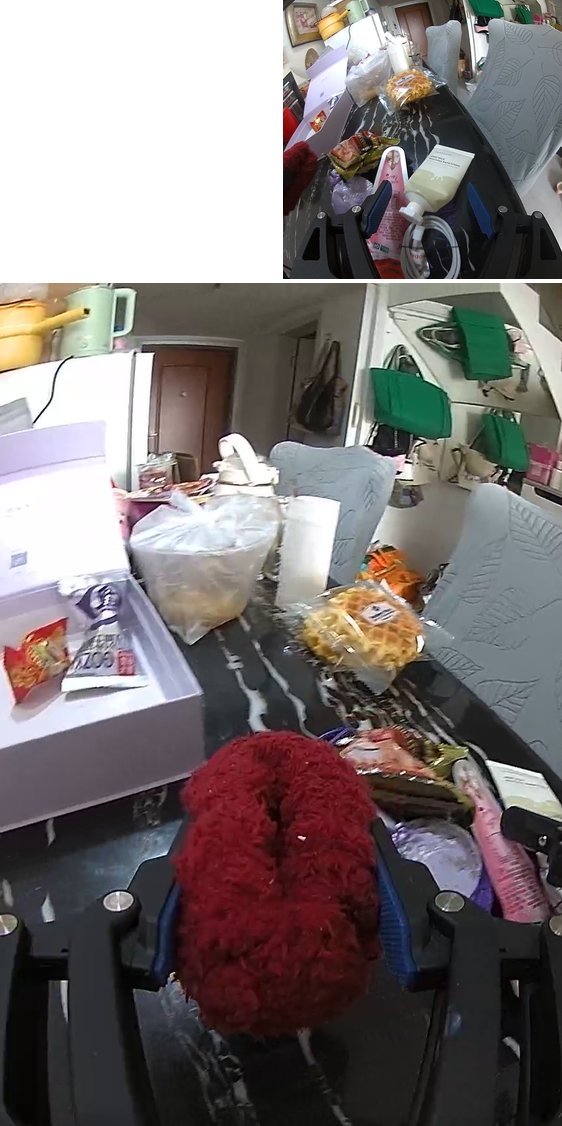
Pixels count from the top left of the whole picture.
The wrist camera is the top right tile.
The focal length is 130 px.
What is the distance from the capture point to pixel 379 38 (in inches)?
31.06

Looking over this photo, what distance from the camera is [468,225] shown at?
0.099m

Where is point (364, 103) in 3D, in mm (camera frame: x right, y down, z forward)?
(-167, -104, 345)

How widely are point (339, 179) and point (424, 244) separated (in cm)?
12.0

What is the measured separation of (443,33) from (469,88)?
1.273 metres

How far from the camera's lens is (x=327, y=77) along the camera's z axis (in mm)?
381

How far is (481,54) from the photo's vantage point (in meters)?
1.497

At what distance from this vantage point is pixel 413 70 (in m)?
0.261

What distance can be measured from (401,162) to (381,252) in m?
0.102

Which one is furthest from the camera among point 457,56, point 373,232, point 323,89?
point 457,56

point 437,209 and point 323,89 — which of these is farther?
point 323,89

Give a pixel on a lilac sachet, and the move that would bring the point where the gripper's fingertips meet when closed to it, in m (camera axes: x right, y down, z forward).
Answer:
[350,193], offset (-0.085, 0.013, -0.009)

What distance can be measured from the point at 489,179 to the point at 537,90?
0.968 ft

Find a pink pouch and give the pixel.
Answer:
[391,178]

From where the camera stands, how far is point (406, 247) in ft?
0.280

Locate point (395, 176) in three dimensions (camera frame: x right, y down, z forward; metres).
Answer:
(-0.028, 0.039, 0.134)

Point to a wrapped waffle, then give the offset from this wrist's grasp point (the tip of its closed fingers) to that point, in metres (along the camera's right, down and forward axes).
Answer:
(411,86), offset (-0.029, -0.141, 0.101)

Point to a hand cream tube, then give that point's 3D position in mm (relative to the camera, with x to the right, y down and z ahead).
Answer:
(441, 182), at (17, 39, 115)

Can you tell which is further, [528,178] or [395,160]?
[528,178]

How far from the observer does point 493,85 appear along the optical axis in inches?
15.49

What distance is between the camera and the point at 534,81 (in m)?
0.227

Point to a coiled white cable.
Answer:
(432,253)
